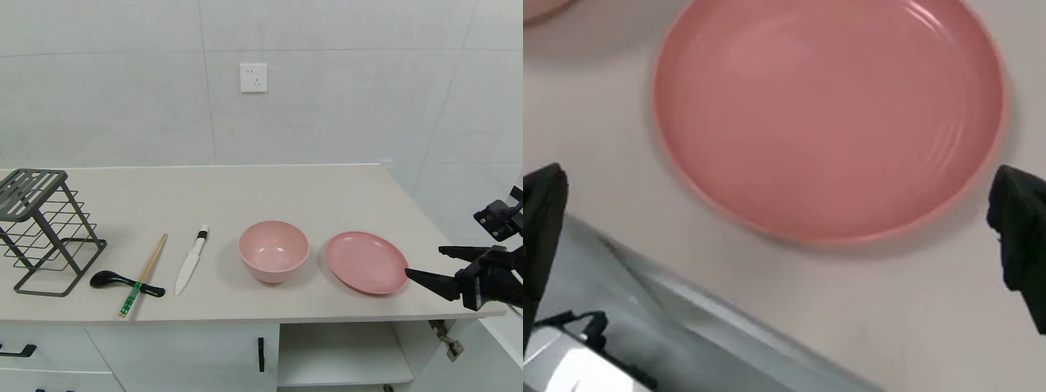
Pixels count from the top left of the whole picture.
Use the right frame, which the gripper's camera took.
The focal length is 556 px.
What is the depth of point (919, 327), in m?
0.24
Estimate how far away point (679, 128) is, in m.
0.28
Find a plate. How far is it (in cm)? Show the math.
Location: (830, 92)
Edges: (653, 96), (1008, 96)
Size in the image = 1008 - 653 = 355 px
Physical size: about 17.1 cm
Depth = focal length * physical size / size in the image = 556 * 17.1 / 355 = 26.8 cm
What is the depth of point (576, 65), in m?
0.31
